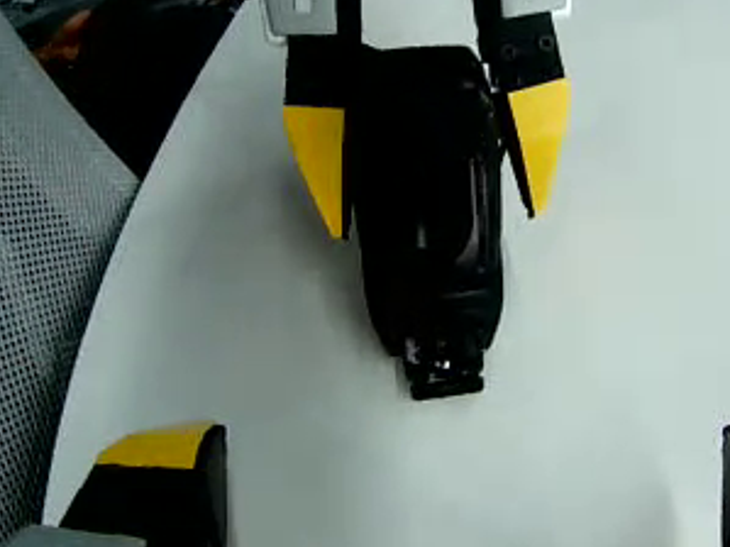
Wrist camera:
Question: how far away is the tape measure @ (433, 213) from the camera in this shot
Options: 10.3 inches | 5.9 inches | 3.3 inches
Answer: 5.9 inches

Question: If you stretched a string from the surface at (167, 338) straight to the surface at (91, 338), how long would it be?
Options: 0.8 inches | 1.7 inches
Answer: 1.7 inches

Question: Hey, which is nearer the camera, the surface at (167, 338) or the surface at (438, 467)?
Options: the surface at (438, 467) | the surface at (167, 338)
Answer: the surface at (438, 467)

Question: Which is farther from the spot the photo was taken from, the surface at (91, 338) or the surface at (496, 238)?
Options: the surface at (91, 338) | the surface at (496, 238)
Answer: the surface at (91, 338)

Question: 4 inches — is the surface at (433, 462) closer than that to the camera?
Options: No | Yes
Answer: No

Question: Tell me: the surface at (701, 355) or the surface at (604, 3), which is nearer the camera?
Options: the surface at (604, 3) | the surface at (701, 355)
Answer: the surface at (701, 355)

